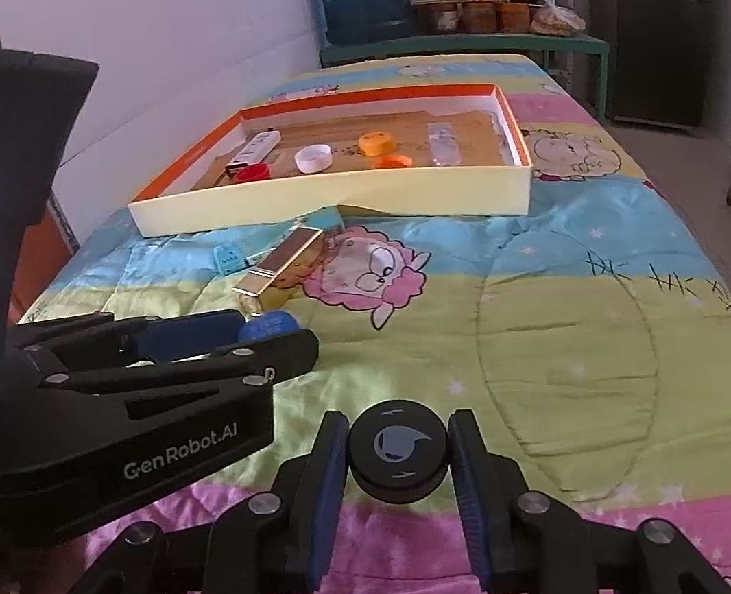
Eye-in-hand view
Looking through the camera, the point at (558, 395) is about 15.1cm away.
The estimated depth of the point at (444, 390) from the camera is 16.3cm.
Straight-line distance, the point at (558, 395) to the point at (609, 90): 223.8cm.
